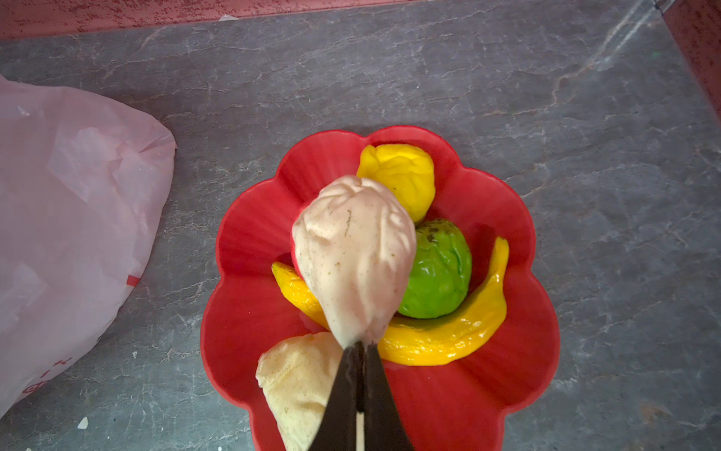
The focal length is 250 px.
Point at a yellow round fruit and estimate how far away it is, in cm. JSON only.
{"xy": [398, 176], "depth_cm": 18.5}
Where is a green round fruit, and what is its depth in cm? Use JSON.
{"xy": [438, 273], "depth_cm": 16.8}
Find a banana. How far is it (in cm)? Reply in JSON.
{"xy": [468, 324], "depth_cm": 17.9}
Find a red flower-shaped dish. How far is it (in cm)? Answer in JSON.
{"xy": [487, 390], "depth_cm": 16.8}
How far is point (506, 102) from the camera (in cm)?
28.5
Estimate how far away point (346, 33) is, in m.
0.344
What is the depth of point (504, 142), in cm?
26.9
